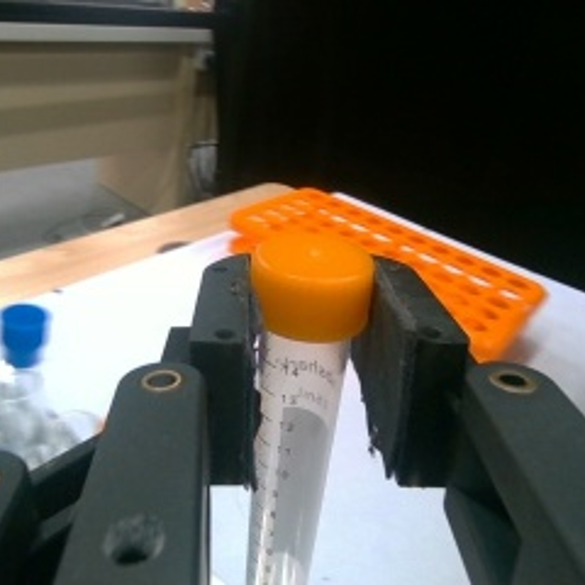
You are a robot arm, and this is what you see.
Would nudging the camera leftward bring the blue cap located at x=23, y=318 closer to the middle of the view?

yes

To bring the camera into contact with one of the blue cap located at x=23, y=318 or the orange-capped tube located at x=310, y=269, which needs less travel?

the orange-capped tube

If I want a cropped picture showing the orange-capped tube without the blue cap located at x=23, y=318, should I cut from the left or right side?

left

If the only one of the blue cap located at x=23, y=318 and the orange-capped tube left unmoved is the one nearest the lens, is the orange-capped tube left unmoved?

yes

